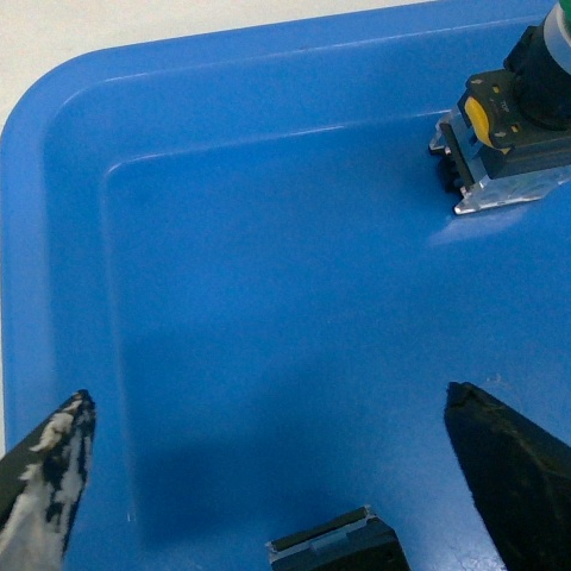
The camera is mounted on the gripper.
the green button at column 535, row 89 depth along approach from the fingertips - 5.9 centimetres.
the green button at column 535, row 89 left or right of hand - Right.
